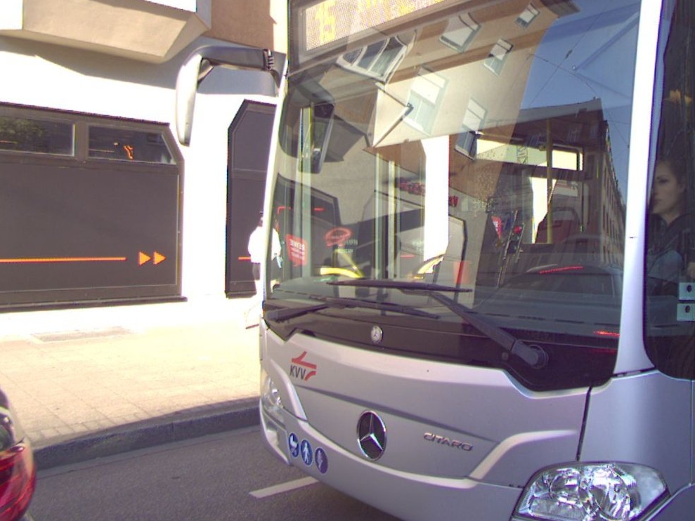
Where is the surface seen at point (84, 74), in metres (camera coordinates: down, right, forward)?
(-2.32, -3.42, 9.07)

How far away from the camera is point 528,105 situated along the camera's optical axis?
2.83 m

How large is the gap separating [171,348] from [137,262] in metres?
2.23

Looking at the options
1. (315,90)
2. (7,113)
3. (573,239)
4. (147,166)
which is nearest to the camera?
(573,239)

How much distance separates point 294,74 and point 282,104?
25 cm

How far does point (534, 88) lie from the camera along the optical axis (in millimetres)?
2788

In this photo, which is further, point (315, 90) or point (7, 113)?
point (7, 113)

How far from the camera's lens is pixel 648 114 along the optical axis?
87.6 inches

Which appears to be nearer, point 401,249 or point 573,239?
point 573,239

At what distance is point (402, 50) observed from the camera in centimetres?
324

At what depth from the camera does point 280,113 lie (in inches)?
159

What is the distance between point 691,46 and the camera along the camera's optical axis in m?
2.23

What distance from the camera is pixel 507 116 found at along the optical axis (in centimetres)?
291

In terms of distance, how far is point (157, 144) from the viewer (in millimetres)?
10420

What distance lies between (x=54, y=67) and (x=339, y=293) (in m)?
7.05

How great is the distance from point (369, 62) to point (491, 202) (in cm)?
97

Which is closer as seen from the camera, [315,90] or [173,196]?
[315,90]

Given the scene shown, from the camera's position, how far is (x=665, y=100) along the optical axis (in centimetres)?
227

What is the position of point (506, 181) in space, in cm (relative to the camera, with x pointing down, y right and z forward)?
(-41, 86, 372)

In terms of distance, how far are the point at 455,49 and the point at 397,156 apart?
1678 mm

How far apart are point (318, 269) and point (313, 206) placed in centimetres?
40

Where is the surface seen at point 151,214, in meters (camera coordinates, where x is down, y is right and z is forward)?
(-0.63, -2.75, 9.85)

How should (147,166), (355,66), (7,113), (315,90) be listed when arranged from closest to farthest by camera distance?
(355,66), (315,90), (7,113), (147,166)
